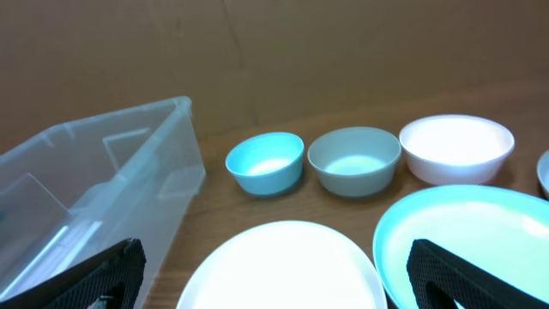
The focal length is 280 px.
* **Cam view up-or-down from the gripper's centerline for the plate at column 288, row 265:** Down.
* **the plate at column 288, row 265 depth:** 29 centimeters.
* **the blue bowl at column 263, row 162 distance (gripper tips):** 37 centimeters.
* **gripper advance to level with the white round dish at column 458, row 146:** 29 centimeters.
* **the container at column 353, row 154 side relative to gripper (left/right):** Right.
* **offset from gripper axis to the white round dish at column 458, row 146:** 26 centimeters right; 8 centimeters down.
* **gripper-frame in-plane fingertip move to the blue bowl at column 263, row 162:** 2 centimeters left; 14 centimeters down.
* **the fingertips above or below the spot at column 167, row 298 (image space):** Above.
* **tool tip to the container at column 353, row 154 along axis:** 32 centimeters.
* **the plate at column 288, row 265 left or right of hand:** Right.
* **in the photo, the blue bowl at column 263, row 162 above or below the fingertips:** Above.
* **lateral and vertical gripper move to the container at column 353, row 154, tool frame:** 12 centimeters right; 11 centimeters down.
